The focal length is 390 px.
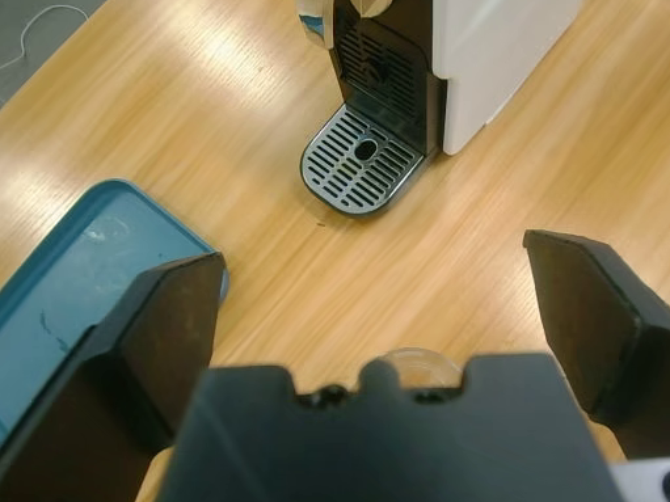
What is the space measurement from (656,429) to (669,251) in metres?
0.272

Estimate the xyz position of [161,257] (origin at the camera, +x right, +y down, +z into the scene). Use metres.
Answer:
(-0.147, 0.006, 0.352)

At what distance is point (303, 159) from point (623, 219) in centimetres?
25.2

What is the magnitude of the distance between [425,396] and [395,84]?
0.241 metres

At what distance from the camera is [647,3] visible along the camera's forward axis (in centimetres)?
32.5

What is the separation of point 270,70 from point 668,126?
345mm

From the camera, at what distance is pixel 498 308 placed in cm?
27.8

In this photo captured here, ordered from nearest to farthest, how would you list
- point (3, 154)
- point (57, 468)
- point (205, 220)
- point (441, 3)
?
1. point (57, 468)
2. point (441, 3)
3. point (205, 220)
4. point (3, 154)

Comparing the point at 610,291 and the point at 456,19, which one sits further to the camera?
the point at 456,19

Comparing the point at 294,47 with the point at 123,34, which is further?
the point at 123,34

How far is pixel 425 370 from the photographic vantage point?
27.5 cm

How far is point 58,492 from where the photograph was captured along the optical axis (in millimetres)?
63

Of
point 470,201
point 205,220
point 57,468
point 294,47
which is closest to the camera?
point 57,468

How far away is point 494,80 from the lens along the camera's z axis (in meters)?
0.276

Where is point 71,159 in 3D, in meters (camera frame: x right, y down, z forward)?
(-0.252, -0.087, 0.408)

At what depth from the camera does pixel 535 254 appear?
110mm

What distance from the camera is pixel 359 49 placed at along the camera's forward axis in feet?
0.826

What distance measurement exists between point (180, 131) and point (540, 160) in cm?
32.3

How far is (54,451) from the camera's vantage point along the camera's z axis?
64 mm

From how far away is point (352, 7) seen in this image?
0.213 metres

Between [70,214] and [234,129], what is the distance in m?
0.162

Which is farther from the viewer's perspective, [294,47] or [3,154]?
[3,154]

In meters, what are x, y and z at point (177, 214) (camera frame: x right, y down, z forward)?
(-0.138, -0.032, 0.364)
